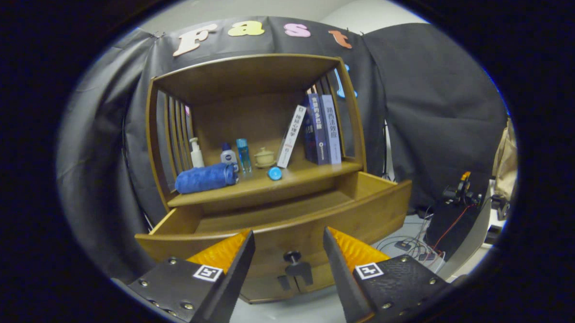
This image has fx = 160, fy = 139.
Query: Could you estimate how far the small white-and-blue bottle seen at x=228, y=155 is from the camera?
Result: 23.0 inches from the camera.
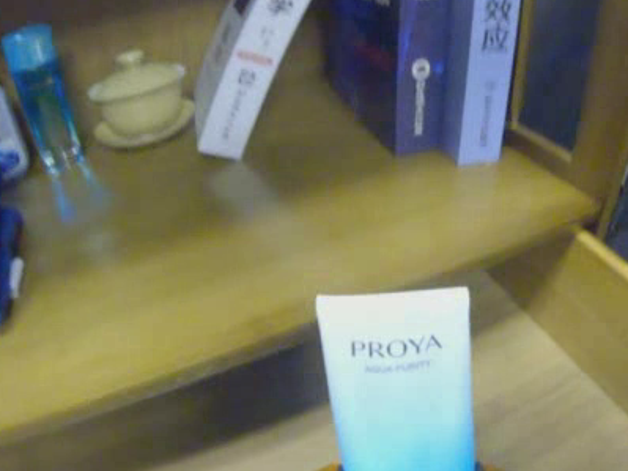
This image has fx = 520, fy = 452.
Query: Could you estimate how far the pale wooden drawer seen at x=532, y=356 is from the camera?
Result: 13.0 inches from the camera.
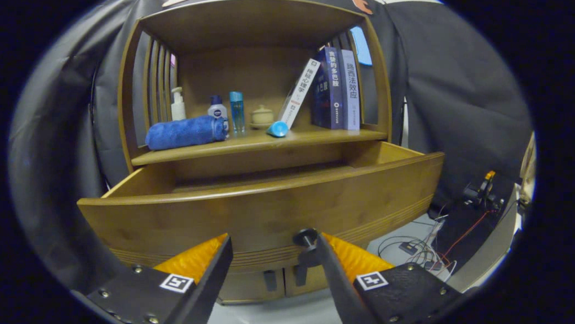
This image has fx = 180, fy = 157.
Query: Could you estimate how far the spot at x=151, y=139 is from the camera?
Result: 11.3 inches from the camera.
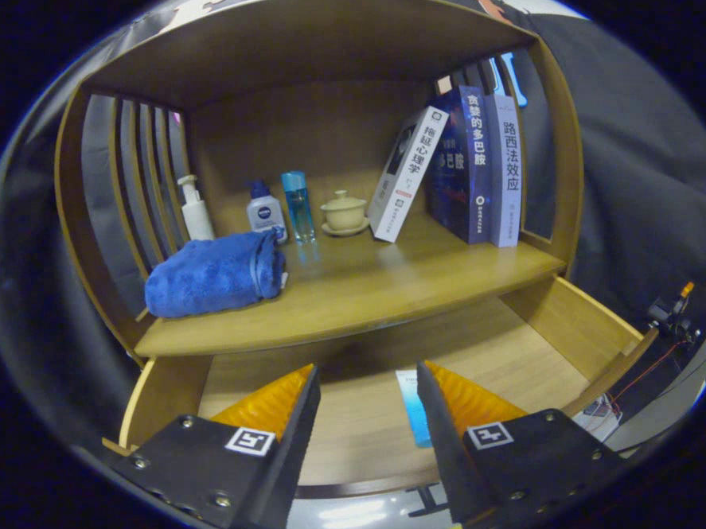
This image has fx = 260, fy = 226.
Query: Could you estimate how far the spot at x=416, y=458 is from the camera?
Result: 6.8 inches from the camera.
